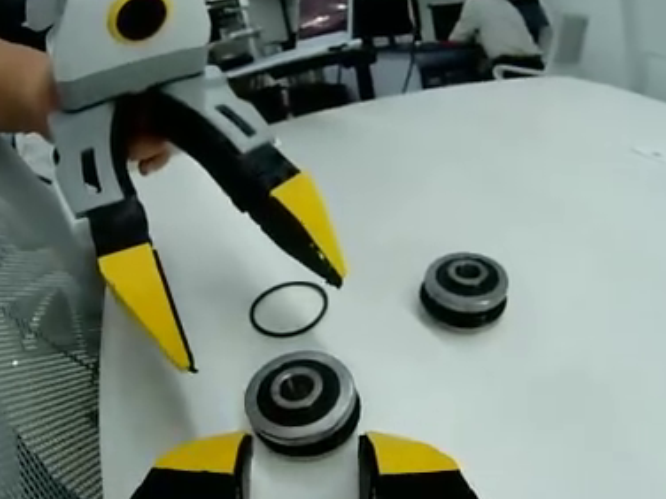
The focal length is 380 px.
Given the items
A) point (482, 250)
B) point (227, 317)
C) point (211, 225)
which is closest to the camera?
point (227, 317)

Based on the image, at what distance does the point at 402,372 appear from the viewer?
152 mm

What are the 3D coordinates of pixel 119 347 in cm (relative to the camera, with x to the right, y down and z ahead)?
(-12.0, 5.6, 18.3)

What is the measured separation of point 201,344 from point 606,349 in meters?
0.202

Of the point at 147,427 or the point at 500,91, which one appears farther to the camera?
the point at 500,91

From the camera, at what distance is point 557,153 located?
0.347 metres

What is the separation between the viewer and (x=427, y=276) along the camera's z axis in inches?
6.96

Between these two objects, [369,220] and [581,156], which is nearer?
[369,220]

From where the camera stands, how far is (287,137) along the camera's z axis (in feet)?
1.679

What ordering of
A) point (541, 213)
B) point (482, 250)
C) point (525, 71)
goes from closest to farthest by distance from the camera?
1. point (482, 250)
2. point (541, 213)
3. point (525, 71)

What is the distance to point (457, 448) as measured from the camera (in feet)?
0.385

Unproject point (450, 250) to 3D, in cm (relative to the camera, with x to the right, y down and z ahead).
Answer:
(7.3, 0.1, 22.3)

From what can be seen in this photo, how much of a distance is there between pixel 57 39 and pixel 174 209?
250 millimetres

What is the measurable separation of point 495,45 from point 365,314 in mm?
2031

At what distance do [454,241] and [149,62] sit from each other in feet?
0.657

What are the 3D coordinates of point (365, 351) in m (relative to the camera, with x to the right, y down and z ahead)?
(0.015, 0.046, 0.166)

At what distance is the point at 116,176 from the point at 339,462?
0.455 feet

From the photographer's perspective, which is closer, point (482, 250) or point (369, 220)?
point (482, 250)

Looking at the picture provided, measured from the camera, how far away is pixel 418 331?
17.1cm

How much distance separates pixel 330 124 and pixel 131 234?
455 mm

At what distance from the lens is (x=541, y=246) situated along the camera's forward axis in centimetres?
21.3

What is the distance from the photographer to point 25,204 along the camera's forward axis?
8.89 inches

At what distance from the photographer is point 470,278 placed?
0.174 meters
